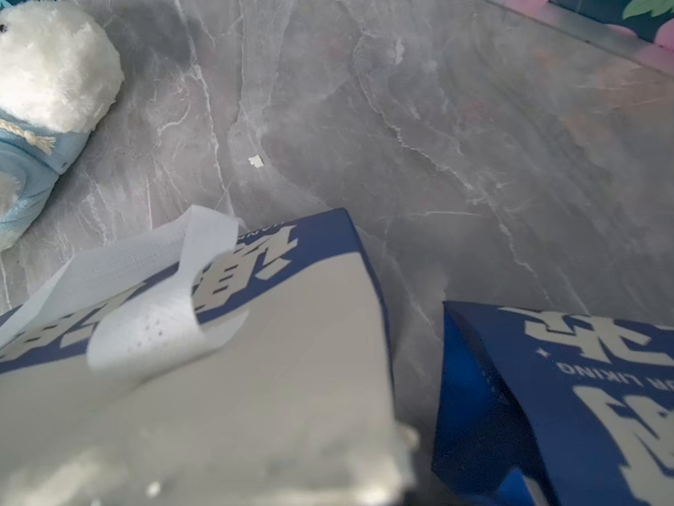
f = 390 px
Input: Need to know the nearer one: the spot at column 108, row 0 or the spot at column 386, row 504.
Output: Going with the spot at column 386, row 504.
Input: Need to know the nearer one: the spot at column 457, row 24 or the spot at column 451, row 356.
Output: Going with the spot at column 451, row 356.
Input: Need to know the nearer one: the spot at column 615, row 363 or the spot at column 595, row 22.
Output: Going with the spot at column 615, row 363.
